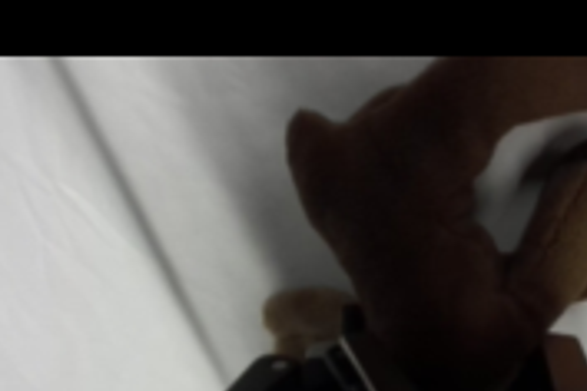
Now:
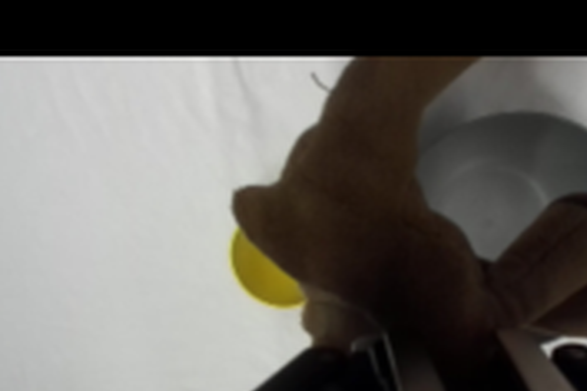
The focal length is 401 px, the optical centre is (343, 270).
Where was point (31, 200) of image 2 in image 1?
out of view
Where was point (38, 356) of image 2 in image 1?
out of view
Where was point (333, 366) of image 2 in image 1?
on the gripper
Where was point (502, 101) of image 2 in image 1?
out of view
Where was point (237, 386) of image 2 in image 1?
out of view
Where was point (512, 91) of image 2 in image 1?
out of view
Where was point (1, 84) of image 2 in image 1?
out of view
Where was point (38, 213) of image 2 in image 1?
out of view
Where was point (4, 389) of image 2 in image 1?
out of view
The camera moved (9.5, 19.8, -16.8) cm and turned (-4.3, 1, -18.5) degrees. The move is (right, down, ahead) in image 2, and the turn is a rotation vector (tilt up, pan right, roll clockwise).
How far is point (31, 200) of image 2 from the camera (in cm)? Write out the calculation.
In image 1: out of view, so can't triangulate
Depth ≈ 40.9 cm
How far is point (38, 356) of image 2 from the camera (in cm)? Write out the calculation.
In image 1: out of view, so can't triangulate
Depth ≈ 46.8 cm
